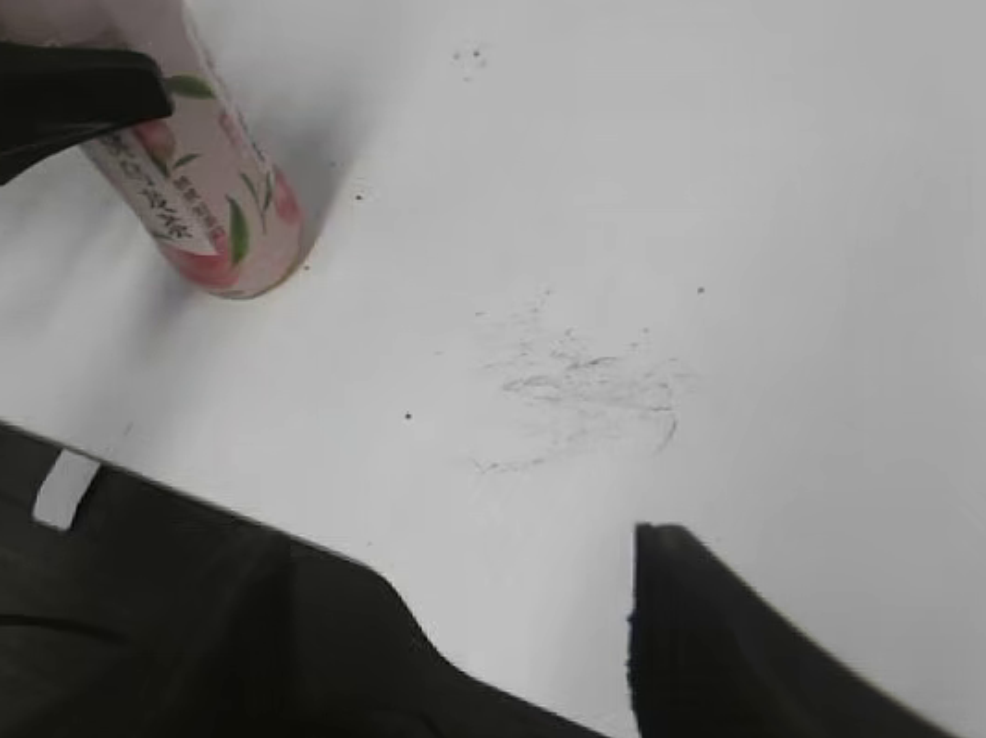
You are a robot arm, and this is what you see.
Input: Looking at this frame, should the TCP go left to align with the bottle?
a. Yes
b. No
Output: a.
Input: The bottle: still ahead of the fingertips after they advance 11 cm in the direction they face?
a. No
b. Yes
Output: b.
